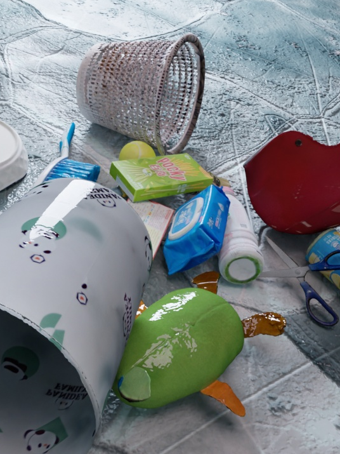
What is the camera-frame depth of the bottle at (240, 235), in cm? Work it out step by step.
Edges: (229, 187), (229, 282)
Physical span parallel to the image plane ≈ 15.2 cm
Apparent span = 282 - 187 = 95 px
Focal length ≈ 580 px
Depth = focal length · physical span / apparent span = 580 · 15.2 / 95 = 92.8 cm
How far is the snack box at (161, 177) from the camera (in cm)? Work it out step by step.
Edges: (118, 184), (210, 173)
Physical span parallel to the image plane ≈ 15.5 cm
Apparent span = √((210 - 118)² + (184 - 173)²) = 93 px
Depth = focal length · physical span / apparent span = 580 · 15.5 / 93 = 96.7 cm
